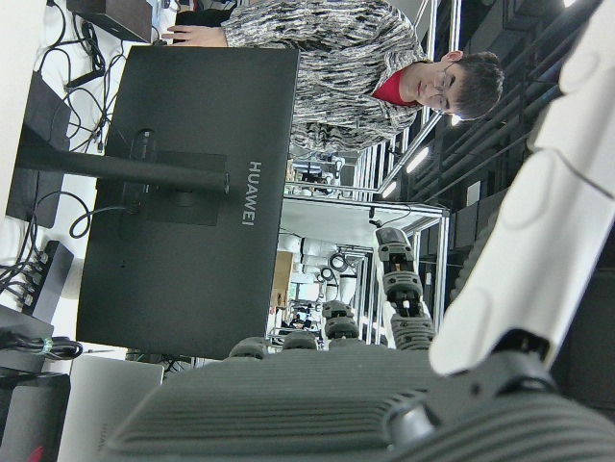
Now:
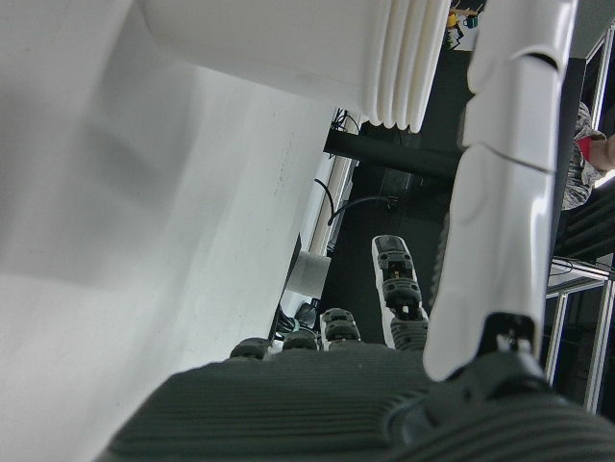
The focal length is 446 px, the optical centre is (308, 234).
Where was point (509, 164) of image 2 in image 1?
moved
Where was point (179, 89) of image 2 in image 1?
out of view
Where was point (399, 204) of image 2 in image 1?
[139, 209]
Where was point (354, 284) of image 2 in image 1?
[105, 292]
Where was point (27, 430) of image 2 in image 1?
out of view
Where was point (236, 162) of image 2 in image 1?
out of view
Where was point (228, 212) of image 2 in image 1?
out of view
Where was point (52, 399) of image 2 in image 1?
out of view
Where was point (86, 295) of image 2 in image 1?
out of view
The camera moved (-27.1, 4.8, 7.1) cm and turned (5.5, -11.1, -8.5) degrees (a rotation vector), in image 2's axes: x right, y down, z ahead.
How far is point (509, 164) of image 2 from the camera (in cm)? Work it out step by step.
Match in image 1: it moved, so can't triangulate
Estimated depth ≈ 8.5 cm
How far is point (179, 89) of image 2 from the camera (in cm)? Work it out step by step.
Match in image 1: out of view, so can't triangulate
Estimated depth ≈ 23.1 cm
